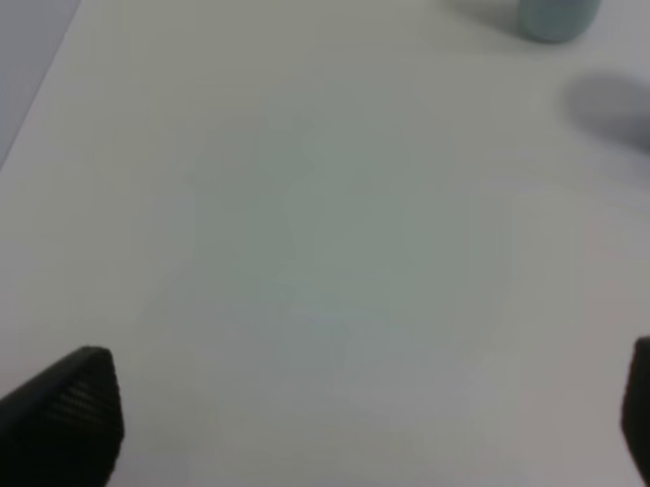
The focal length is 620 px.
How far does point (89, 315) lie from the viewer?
37.4 cm

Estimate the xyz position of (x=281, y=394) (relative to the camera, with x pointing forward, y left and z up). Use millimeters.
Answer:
(335, 23, -84)

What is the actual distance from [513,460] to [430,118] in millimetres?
258

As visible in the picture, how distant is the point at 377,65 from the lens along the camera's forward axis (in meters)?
0.514

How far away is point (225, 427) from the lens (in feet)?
1.066

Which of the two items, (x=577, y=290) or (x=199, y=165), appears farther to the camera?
(x=199, y=165)

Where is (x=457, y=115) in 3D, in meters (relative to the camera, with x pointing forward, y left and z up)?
(0.470, -0.101, 0.095)

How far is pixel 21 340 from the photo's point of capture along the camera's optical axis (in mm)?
365

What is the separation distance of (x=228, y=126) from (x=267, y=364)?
0.682ft

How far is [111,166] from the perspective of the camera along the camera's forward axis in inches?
17.87

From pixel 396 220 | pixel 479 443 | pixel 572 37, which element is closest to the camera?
pixel 479 443

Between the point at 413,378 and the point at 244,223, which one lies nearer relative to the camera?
the point at 413,378

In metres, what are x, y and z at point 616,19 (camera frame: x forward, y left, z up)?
(0.532, -0.250, 0.188)

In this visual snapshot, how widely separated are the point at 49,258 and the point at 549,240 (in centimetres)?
32.0

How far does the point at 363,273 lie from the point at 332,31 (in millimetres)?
263

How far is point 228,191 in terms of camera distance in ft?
1.418

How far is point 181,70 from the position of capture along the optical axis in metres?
0.524

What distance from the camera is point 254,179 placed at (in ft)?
1.437

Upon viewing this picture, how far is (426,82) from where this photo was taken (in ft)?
1.628

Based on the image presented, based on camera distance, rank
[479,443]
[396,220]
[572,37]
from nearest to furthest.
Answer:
1. [479,443]
2. [396,220]
3. [572,37]

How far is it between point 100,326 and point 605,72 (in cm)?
41.7

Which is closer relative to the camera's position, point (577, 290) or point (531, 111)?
point (577, 290)

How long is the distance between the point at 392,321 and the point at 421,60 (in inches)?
9.98
